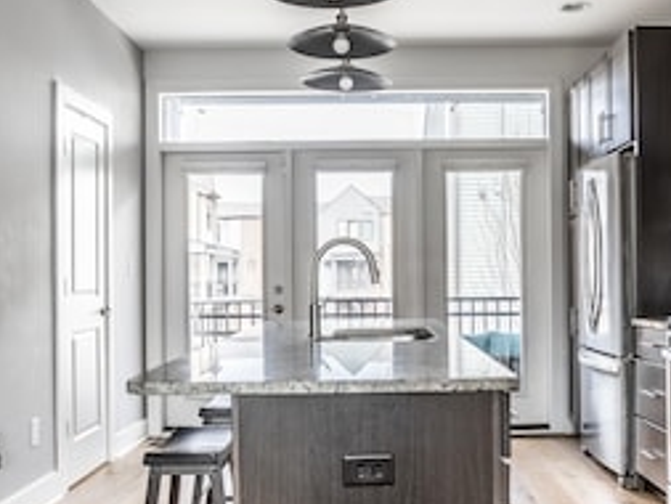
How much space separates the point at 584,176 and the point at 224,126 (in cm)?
252

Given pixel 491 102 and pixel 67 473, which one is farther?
pixel 491 102

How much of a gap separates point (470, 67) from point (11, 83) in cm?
315

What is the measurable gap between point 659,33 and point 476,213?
1.92 m

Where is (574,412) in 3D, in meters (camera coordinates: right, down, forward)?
(1.57, 1.05, 5.98)

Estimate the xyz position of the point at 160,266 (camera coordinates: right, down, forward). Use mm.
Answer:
(-1172, 103, 6379)

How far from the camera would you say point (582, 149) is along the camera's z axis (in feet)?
19.1

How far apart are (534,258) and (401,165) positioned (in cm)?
110

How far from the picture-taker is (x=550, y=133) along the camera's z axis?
625 cm

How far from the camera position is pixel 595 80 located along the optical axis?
216 inches

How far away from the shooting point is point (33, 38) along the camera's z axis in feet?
14.8

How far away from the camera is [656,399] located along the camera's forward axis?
4.29 m

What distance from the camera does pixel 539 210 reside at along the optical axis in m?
6.28

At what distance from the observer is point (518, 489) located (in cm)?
465

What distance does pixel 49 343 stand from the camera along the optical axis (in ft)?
15.3

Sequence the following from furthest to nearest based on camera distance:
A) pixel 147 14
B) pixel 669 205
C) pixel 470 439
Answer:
pixel 147 14, pixel 669 205, pixel 470 439

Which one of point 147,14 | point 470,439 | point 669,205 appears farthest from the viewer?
point 147,14

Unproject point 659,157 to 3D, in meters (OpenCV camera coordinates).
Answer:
(1.68, -0.49, 4.72)

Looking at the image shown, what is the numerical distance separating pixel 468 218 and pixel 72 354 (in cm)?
275

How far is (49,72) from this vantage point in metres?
4.72

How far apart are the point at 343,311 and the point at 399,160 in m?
1.10

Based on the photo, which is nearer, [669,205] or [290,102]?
[669,205]

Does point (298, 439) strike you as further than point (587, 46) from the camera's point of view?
No
